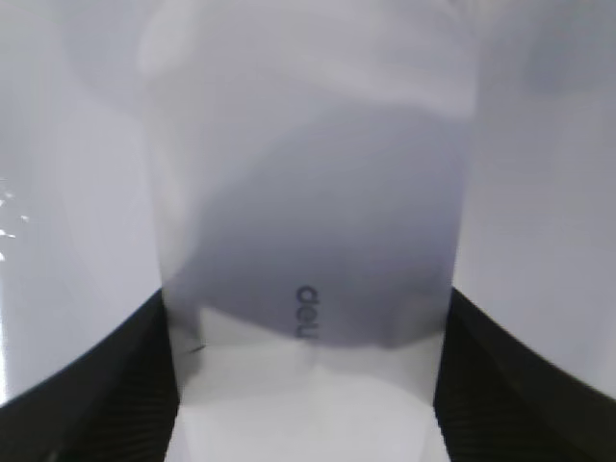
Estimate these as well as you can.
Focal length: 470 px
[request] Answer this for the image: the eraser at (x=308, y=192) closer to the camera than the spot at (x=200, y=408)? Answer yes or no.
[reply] Yes.
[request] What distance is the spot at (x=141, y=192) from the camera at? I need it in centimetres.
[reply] 26.0 centimetres.
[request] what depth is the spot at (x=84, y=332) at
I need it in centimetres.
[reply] 27.0 centimetres.
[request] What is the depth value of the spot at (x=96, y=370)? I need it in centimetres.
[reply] 8.0 centimetres.
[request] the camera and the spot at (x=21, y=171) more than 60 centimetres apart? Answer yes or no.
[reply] No.
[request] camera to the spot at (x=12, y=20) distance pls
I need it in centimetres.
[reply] 24.4 centimetres.
